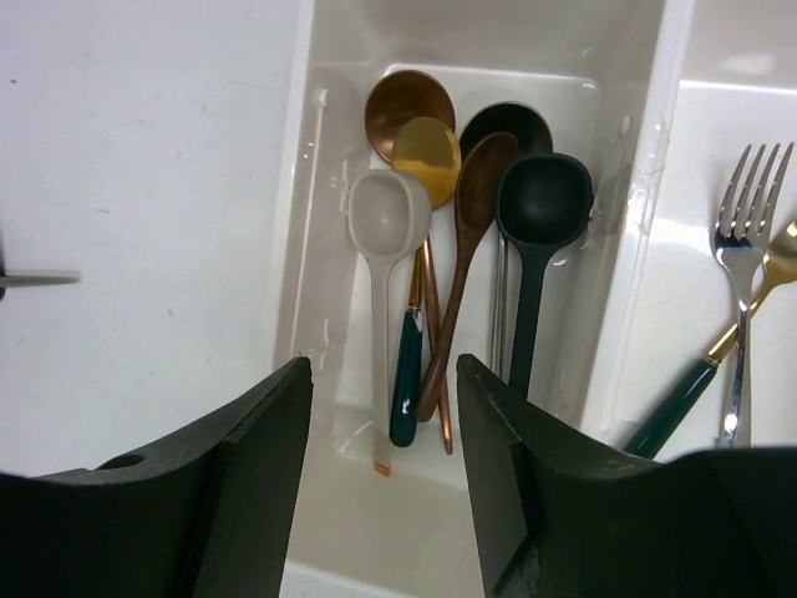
Input: After a quarter turn to the left, which edge would the green-handled spoon at pixel <645, 442> be closer to, the bottom or top?
Output: top
Input: If the black spoon at pixel <546, 187> were pushed sideways until it fit snugly against the silver fork at pixel <740, 239>, which way would it travel in the photo, right or left?
Output: right
Input: From the camera's view, does putting your hand on the right side of the brown wooden spoon at pixel <486, 165> and pushing move the brown wooden spoon at pixel <486, 165> toward the green-handled spoon at pixel <645, 442>?
Output: no
Input: To wedge a folded napkin into the gap between the silver fork at pixel <740, 239> and the brown wooden spoon at pixel <486, 165>, which side of the silver fork at pixel <740, 239> should it go against, from the camera's view: left or right?
Output: left
